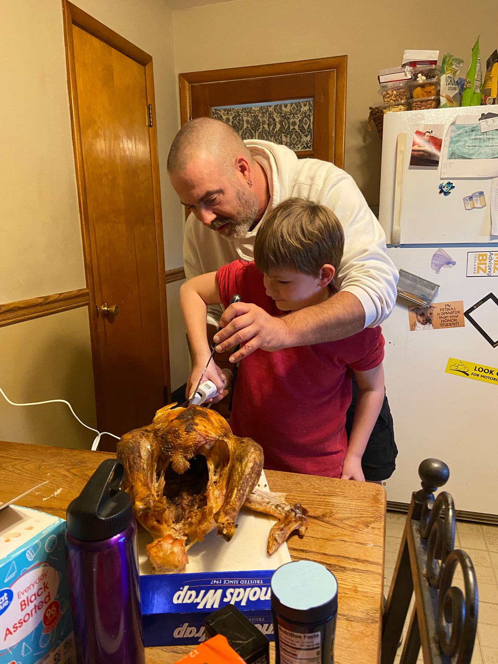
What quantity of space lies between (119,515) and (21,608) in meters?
0.15

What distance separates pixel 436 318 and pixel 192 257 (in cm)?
115

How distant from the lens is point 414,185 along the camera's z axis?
1.94 meters

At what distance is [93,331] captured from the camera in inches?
83.6

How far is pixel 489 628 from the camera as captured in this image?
1.61 meters

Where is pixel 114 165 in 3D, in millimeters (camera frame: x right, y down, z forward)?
(-685, -849, 2254)

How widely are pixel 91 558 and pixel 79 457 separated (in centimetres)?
65

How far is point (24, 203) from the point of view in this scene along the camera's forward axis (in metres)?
1.69

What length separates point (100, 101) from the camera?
2.13 m

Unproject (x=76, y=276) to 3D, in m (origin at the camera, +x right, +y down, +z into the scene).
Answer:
(-0.78, -0.25, 2.00)

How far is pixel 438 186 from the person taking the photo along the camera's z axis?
6.26 ft

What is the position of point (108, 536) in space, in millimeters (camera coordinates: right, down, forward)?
(-146, 212, 457)

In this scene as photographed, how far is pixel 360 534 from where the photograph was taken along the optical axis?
0.77 meters

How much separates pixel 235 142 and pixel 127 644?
1.30 meters

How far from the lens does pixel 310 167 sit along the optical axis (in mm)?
1412

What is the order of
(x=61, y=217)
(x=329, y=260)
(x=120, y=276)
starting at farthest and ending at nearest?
(x=120, y=276), (x=61, y=217), (x=329, y=260)

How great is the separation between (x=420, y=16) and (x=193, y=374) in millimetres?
2479

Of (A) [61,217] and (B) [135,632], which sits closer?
(B) [135,632]

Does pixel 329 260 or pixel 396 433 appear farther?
pixel 396 433

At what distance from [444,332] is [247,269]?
124cm

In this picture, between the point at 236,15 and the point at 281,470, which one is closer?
the point at 281,470

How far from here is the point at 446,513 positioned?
591mm

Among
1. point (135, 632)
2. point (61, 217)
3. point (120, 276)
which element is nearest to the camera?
point (135, 632)
